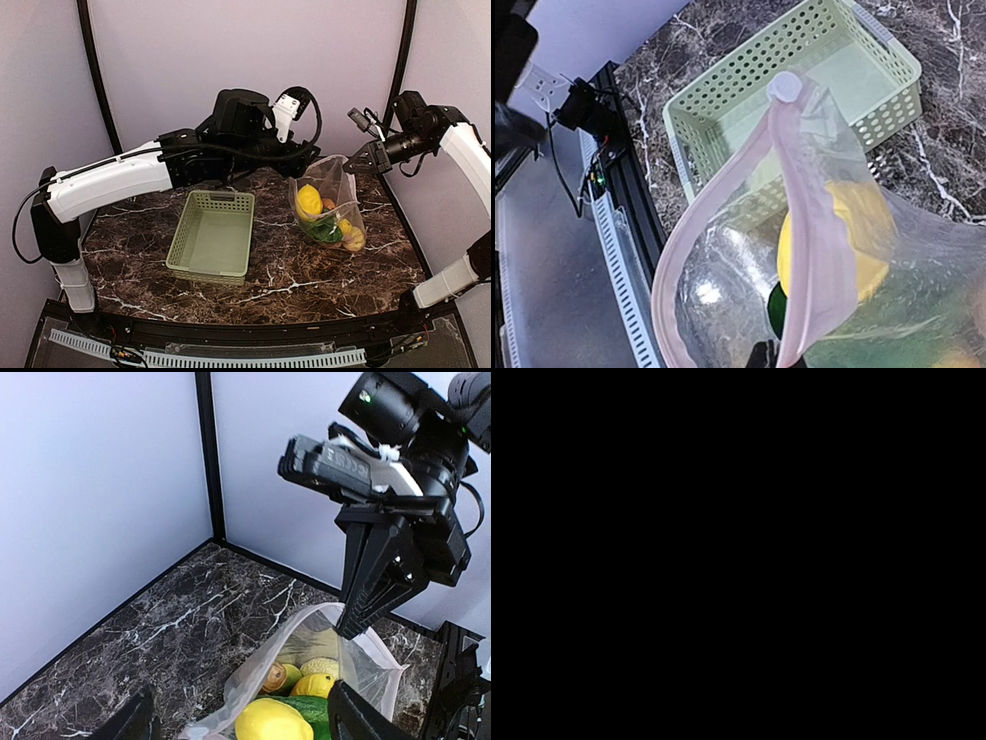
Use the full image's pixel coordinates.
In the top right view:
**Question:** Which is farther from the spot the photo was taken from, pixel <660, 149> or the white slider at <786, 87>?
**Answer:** pixel <660, 149>

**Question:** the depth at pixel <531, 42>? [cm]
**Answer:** 15.5 cm

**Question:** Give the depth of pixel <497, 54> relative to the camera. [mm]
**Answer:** 141 mm

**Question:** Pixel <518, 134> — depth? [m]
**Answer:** 0.099 m

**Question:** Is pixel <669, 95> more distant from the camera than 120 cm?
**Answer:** no

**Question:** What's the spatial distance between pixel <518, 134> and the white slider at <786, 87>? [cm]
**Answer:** 12.1 cm

